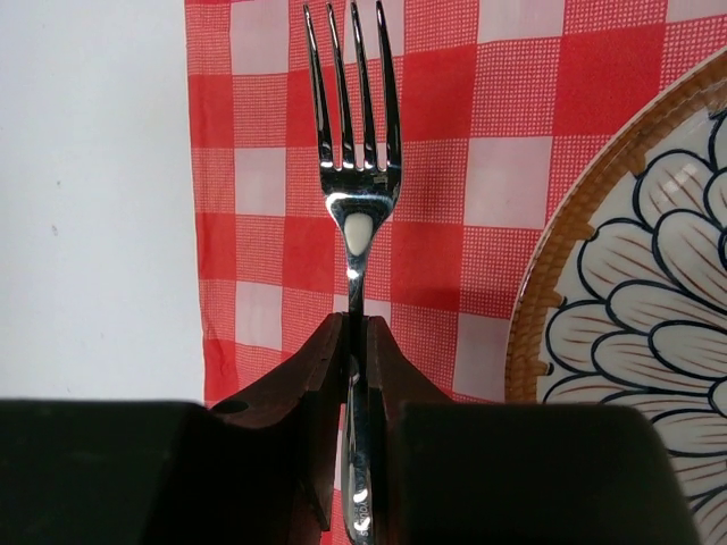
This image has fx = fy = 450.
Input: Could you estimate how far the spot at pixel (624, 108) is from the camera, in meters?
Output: 0.139 m
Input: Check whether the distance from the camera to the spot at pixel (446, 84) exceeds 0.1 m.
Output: yes
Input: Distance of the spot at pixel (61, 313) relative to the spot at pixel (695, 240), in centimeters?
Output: 36.5 cm
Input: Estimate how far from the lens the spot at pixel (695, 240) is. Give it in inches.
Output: 5.1 in
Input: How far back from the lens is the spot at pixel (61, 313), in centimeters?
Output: 31.1 cm
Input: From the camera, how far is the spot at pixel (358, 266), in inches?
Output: 5.5 in
